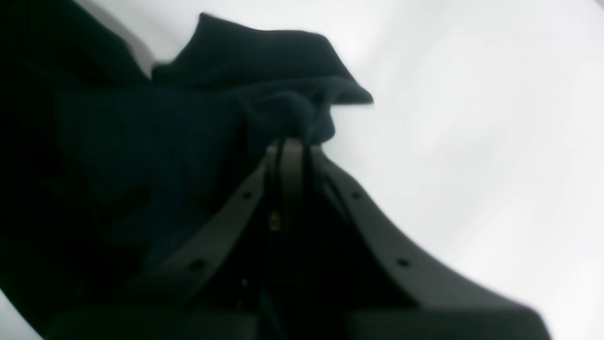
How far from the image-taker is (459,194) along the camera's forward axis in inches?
9.09

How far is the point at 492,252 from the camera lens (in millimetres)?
224

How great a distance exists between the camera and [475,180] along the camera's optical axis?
232mm

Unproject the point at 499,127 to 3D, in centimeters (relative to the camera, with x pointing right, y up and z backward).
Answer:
(18.0, 3.9, -23.6)

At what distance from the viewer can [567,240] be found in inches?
8.80

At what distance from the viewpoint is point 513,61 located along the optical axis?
24.2 centimetres

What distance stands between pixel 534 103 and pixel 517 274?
0.156 metres

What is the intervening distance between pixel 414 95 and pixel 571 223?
0.179m

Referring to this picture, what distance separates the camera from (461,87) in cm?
24.0

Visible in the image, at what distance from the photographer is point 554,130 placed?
23.4 cm

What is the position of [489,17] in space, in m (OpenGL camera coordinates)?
(0.180, 0.147, -0.247)

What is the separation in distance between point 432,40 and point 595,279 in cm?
25.6

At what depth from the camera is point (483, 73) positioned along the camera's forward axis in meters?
0.241

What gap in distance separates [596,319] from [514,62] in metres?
0.239

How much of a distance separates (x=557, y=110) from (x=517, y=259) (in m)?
0.142

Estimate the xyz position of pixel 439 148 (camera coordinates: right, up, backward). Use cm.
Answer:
(12.4, 2.0, -23.5)

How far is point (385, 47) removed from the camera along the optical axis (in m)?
0.245

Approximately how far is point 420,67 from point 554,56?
12.9 cm
